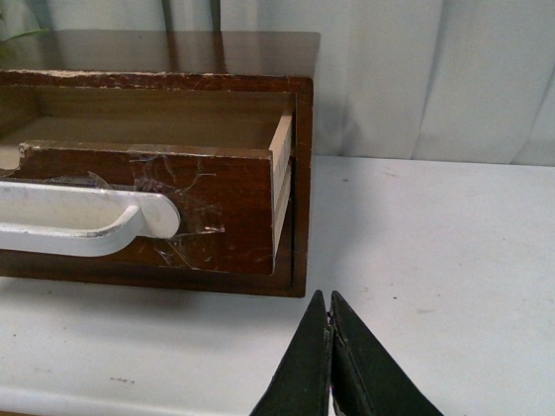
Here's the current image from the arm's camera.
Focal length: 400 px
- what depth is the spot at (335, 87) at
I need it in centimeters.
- around 61 cm
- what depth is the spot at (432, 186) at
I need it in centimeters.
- around 59 cm
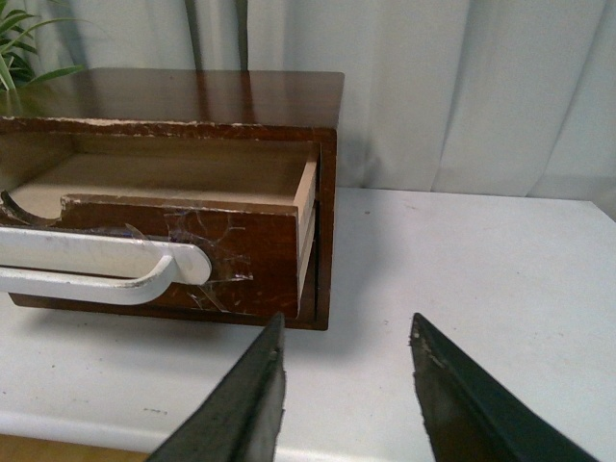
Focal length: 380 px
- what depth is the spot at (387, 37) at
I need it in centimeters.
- around 54 cm
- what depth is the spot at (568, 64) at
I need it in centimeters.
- around 53 cm
